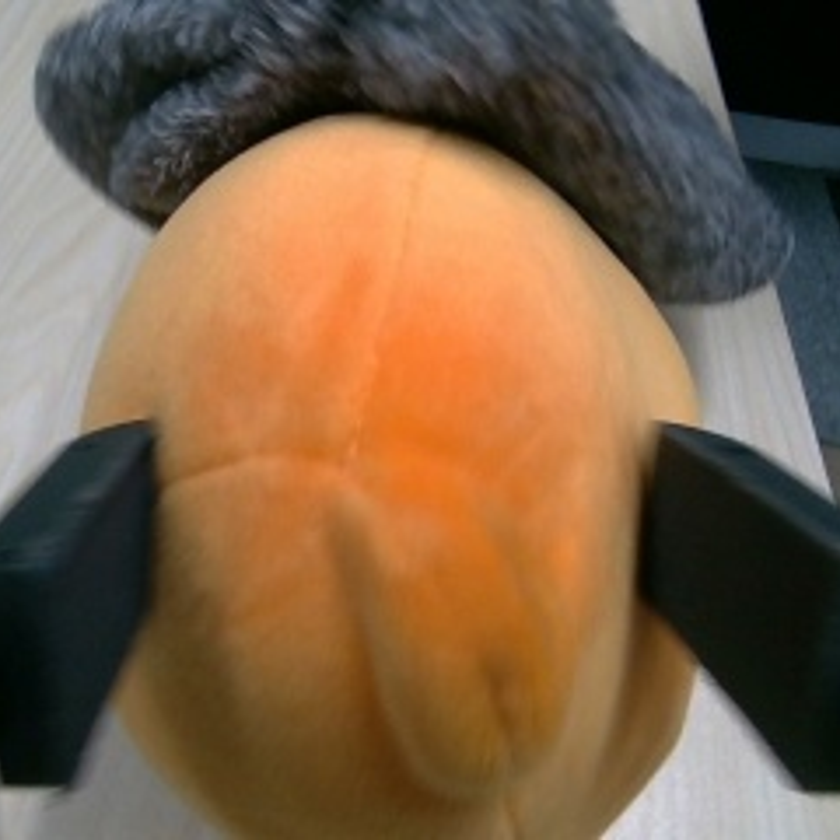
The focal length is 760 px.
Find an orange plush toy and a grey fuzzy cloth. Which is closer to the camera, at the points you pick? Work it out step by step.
Orange plush toy: at (386, 474), depth: about 8.3 cm
Grey fuzzy cloth: at (414, 106), depth: about 10.8 cm
Comparison: 8.3 < 10.8
Answer: orange plush toy
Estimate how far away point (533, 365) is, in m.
0.088
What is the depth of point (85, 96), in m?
0.141
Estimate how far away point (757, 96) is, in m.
1.167
